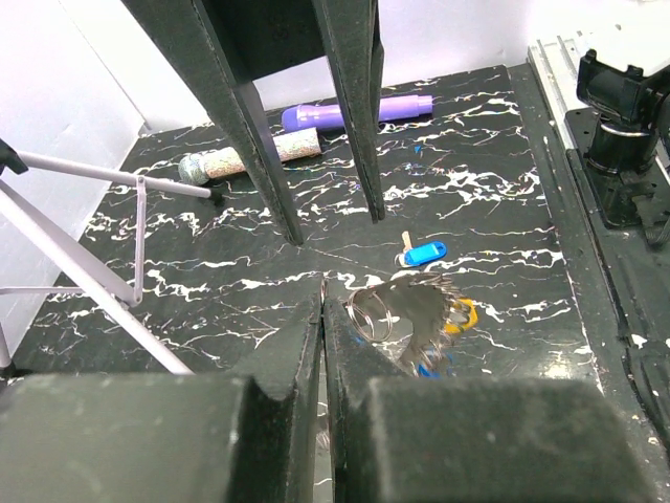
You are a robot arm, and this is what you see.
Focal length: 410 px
Find the real distance, not the image one, between the surface at [203, 175] and the surface at [66, 211]. (Unit: mm)
approximately 246 mm

Can you estimate how far the surface at [43, 335] is from the surface at [205, 255]? (Unit: mm)
approximately 253 mm

So which is further, the surface at [43, 335] or the surface at [66, 211]?
the surface at [66, 211]

Say the depth of the surface at [325, 267]. (Unit: mm)
approximately 501 mm

depth of the surface at [620, 100]
(Unit: mm)
approximately 378 mm

Say the depth of the surface at [644, 262]. (Unit: mm)
approximately 399 mm

What's the depth to the surface at [205, 255]? (Unit: mm)
approximately 572 mm

